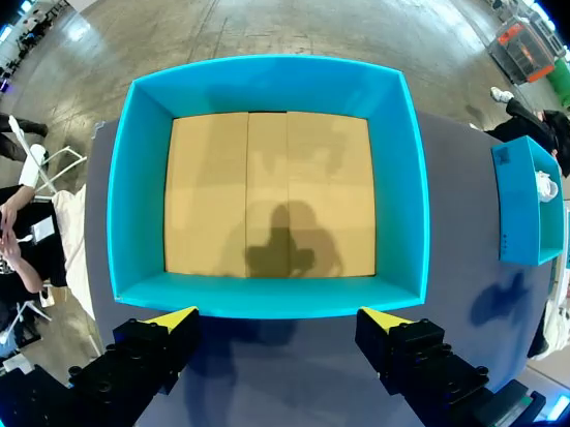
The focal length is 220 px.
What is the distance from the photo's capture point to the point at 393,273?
0.904ft

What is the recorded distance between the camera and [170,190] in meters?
0.337

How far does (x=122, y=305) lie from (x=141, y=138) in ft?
1.066

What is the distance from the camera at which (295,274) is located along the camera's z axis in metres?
0.334

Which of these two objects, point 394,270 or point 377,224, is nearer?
point 394,270

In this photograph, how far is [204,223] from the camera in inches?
13.19

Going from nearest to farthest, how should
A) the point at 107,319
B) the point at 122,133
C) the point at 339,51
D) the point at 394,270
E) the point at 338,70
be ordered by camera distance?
the point at 122,133, the point at 338,70, the point at 394,270, the point at 107,319, the point at 339,51

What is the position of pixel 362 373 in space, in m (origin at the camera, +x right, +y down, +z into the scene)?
(0.157, 0.313, 0.327)

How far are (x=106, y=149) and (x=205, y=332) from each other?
432mm

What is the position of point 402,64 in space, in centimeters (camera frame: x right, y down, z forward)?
(88.9, -114.3, 118.9)

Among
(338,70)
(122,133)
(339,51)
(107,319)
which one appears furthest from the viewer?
(339,51)

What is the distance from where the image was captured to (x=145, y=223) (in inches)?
10.86

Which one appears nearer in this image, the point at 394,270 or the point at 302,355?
the point at 394,270

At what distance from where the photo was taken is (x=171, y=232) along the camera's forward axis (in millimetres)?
332

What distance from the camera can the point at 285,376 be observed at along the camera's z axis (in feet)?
1.062

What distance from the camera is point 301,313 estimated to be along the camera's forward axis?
0.197 m

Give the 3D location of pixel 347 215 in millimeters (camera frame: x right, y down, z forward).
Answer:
(100, 3, 343)

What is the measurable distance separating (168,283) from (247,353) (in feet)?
0.620

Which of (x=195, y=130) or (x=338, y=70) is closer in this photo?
(x=338, y=70)

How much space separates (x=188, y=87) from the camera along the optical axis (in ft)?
0.857

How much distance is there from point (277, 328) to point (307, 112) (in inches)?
14.69

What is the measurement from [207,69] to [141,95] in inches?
4.19

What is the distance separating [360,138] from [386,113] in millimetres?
77
